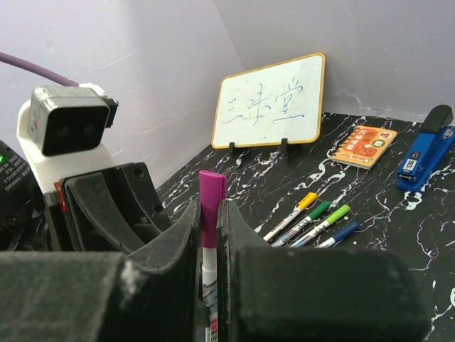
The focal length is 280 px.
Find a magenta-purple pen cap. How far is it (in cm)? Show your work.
Location: (212, 183)
Edges: (212, 172), (212, 247)
Span in pixels = 247 - 172 = 75 px
Physical span ≈ 4.1 cm
Depth = focal length * physical span / span in pixels = 280 * 4.1 / 75 = 15.3 cm
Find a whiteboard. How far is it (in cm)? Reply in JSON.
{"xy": [271, 103], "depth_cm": 67.5}
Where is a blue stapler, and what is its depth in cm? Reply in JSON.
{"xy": [435, 139], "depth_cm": 42.4}
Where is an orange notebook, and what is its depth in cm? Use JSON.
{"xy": [367, 142], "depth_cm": 52.9}
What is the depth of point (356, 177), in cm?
49.2
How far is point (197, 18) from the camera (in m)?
0.76
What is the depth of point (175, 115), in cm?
80.0
